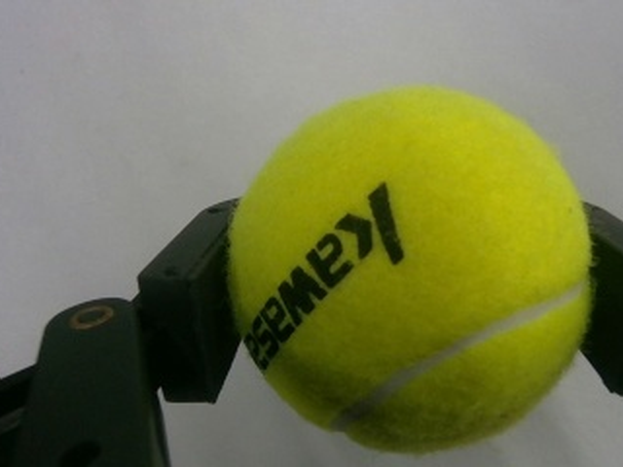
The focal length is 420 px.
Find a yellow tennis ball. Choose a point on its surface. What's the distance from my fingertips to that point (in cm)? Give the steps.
Where the fingertips would meet: at (400, 257), depth ≈ 11.2 cm
Yellow tennis ball: at (411, 251), depth ≈ 6.2 cm
Ahead = object depth - fingertip depth = 6.2 - 11.2 = -5.0 cm
Right of the fingertips ≈ -0.2 cm
Down from the fingertips ≈ -0.4 cm
Total distance = √(ahead² + right² + down²) = √((-5.0)² + (-0.2)² + (-0.4)²) = 5.0 cm
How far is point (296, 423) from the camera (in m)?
0.149
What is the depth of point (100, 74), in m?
0.166
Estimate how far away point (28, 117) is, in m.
0.167
